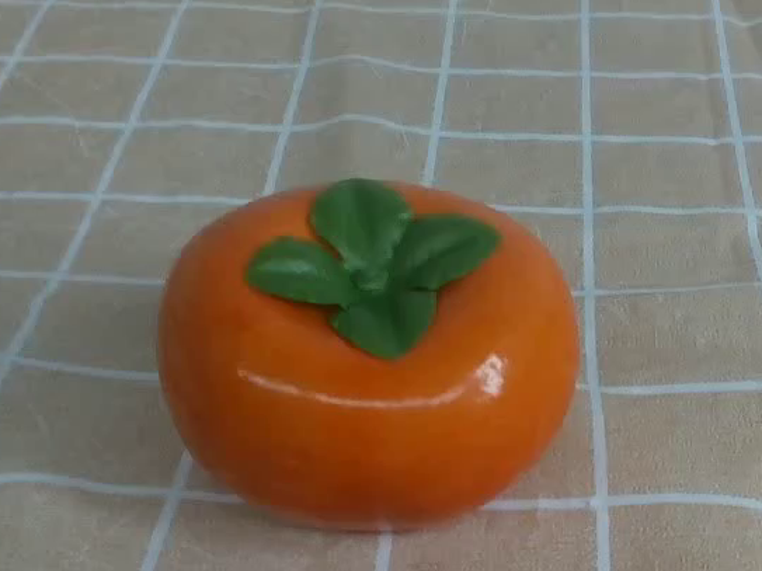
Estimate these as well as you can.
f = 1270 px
A grasp on the persimmon requires a jaw opening of about 8.6 cm.
From the look of it, the persimmon is 24.5 cm from the camera.
